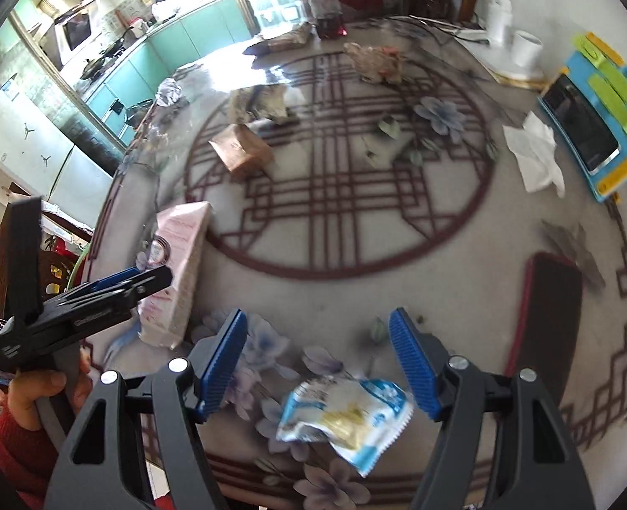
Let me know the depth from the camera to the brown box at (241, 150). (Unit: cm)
Roughly 28.8 cm from the viewpoint.

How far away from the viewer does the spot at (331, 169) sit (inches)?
Estimated at 10.8 in.

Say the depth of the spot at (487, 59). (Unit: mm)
The spot at (487, 59) sits about 289 mm away.

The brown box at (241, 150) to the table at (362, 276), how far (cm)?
That's roughly 20.6 cm.

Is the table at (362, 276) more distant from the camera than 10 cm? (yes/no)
yes

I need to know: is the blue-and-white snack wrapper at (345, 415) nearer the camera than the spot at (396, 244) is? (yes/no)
yes

